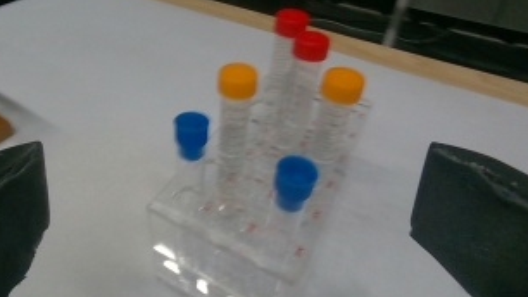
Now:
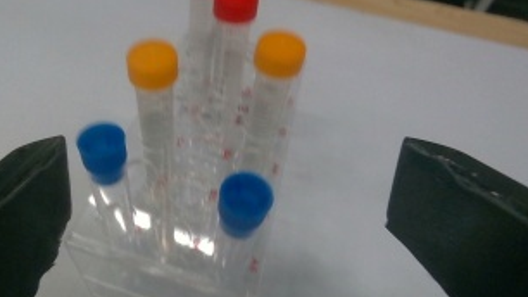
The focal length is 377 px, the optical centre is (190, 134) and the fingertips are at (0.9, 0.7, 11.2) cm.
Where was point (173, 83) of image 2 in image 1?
[251, 99]
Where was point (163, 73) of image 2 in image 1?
[244, 85]
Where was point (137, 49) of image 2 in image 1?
[227, 67]
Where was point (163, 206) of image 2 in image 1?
[229, 195]
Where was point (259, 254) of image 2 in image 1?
[306, 244]
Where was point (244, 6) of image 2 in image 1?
[317, 46]
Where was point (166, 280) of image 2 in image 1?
[223, 248]
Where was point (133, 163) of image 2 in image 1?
[209, 161]
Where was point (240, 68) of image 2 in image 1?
[309, 102]
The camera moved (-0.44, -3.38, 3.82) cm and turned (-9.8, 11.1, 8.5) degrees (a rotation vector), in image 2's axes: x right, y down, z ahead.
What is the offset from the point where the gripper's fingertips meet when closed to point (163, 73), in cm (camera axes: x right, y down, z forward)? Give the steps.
Same point in image 1: (244, 85)
Lens distortion: small
Without the rotation = (244, 85) rotated by (9.8, -11.1, -8.5) degrees = (158, 16)
Parallax in y = 16 - 73 = -57 px
Pixels from centre = 16 - 134 = -118 px
Depth = (focal length · move down - pixels from centre · move ahead) / parallax = (377 · (-3.38) - (-118) · 3.82) / (-57) = (-1274.26 - (-450.76)) / (-57) = -823.5 / (-57) = 14.4 cm
Right of the camera = (x - centre x) · depth / focal length = (163 - 190) · 14.4 / 377 = -1.0 cm
Down from the camera = (y - centre y) · depth / focal length = (73 - 134) · 14.4 / 377 = -2.3 cm
From the fingertips = (right, down, depth) - fingertips = (-1.0, -2.3, 14.4) - (0.9, 0.7, 11.2) = (-1.9, -3.0, 3.2) cm
If I closed now, would that point be between the fingertips? no
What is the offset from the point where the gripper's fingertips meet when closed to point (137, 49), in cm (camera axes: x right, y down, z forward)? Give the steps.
Same point in image 1: (227, 67)
Lens distortion: small
Without the rotation = (227, 67) rotated by (9.8, -11.1, -8.5) degrees = (138, -2)
Parallax in y = -2 - 49 = -51 px
Pixels from centre = -2 - 134 = -136 px
Depth = (focal length · move down - pixels from centre · move ahead) / parallax = (377 · (-3.38) - (-136) · 3.82) / (-51) = (-1274.26 - (-519.52)) / (-51) = -754.74 / (-51) = 14.8 cm
Right of the camera = (x - centre x) · depth / focal length = (137 - 190) · 14.8 / 377 = -2.1 cm
Down from the camera = (y - centre y) · depth / focal length = (49 - 134) · 14.8 / 377 = -3.3 cm
From the fingertips = (right, down, depth) - fingertips = (-2.1, -3.3, 14.8) - (0.9, 0.7, 11.2) = (-3.0, -4.0, 3.6) cm
If I closed now, would that point be between the fingertips? no
